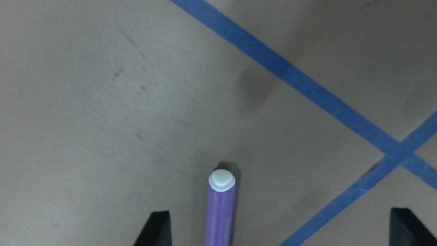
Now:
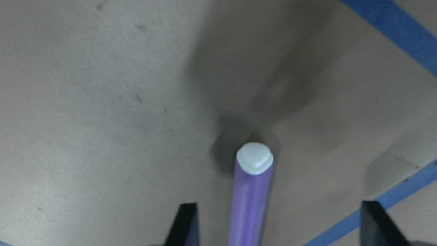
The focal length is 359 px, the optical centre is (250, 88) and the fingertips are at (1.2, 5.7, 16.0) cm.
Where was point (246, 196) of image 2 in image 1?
[216, 210]
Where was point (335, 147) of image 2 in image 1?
[279, 173]
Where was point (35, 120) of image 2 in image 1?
[63, 152]
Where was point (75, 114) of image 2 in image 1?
[92, 147]
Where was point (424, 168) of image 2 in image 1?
[347, 190]
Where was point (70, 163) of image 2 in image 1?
[84, 186]
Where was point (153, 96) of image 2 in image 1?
[149, 135]
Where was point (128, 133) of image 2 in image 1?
[129, 161]
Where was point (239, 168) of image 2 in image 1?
[210, 189]
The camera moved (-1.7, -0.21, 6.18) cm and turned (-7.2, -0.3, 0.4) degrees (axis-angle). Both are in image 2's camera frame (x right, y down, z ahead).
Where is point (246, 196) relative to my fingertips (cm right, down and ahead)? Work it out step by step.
In image 1: (216, 210)
Lens distortion: small
Corrected for the turn = (216, 210) rotated by (7.2, 0.3, -0.4) degrees = (220, 162)
Disparity in y = 162 - 196 = -34 px
Pixels from centre = 162 - 88 = 74 px
Depth = (focal length * move down - pixels from centre * move ahead) / disparity = (359 * (-0.21) - 74 * 6.18) / (-34) = (-75.39 - 457.32) / (-34) = -532.71 / (-34) = 15.7 cm
Right of the camera = (x - centre x) * depth / focal length = (246 - 250) * 15.7 / 359 = -0.2 cm
Down from the camera = (y - centre y) * depth / focal length = (196 - 88) * 15.7 / 359 = 4.7 cm
From the fingertips = (right, down, depth) - fingertips = (-0.2, 4.7, 15.7) - (1.2, 5.7, 16.0) = (-1.4, -1.0, -0.3) cm
Between the fingers? maybe
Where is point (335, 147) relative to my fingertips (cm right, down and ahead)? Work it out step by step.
In image 1: (279, 173)
Lens distortion: small
Corrected for the turn = (279, 173) rotated by (7.2, 0.3, -0.4) degrees = (281, 126)
Disparity in x = 281 - 335 = -54 px
Pixels from centre = 281 - 250 = 31 px
Depth = (focal length * move right - pixels from centre * move ahead) / disparity = (359 * (-1.7) - 31 * 6.18) / (-54) = (-610.3 - 191.58) / (-54) = -801.88 / (-54) = 14.8 cm
Right of the camera = (x - centre x) * depth / focal length = (335 - 250) * 14.8 / 359 = 3.5 cm
Down from the camera = (y - centre y) * depth / focal length = (147 - 88) * 14.8 / 359 = 2.4 cm
From the fingertips = (right, down, depth) - fingertips = (3.5, 2.4, 14.8) - (1.2, 5.7, 16.0) = (2.3, -3.3, -1.2) cm
Between the fingers? no
